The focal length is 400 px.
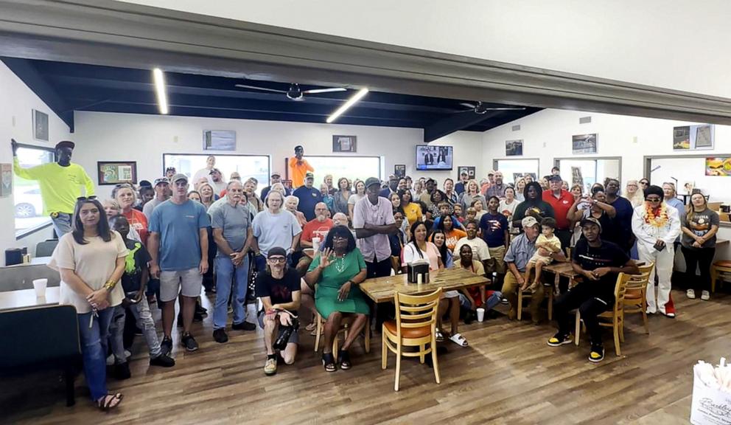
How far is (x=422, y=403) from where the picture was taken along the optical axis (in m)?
2.90

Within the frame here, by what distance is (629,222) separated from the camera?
16.1ft

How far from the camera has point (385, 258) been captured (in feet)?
13.6

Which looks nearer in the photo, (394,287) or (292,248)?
(394,287)

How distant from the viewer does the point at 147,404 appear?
2873 millimetres

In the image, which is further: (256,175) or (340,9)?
(256,175)

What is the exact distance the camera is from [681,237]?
557 centimetres

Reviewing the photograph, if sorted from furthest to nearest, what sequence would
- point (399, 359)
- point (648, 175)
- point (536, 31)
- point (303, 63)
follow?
1. point (648, 175)
2. point (399, 359)
3. point (536, 31)
4. point (303, 63)

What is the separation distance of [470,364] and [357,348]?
3.41ft

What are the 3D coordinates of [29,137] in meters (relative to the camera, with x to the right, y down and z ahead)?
(-4.24, -0.94, 5.06)

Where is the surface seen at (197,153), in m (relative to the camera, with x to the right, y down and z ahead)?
(-3.61, -1.26, 8.62)

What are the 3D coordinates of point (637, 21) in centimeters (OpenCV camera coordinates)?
(112, -78, 165)

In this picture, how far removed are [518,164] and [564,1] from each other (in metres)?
9.29

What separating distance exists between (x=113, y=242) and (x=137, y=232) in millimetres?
1134

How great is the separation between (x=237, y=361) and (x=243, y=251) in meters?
1.03

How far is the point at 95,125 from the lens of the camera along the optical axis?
7.82 metres

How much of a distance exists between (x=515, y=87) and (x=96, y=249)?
9.14ft

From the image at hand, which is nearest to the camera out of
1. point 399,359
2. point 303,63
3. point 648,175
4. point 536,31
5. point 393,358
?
point 303,63

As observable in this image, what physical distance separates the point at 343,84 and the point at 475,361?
10.1 feet

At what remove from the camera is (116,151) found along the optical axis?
805 centimetres

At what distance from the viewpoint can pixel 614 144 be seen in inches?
311

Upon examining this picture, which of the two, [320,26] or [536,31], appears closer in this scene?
[320,26]

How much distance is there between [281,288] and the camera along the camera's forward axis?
11.6 ft
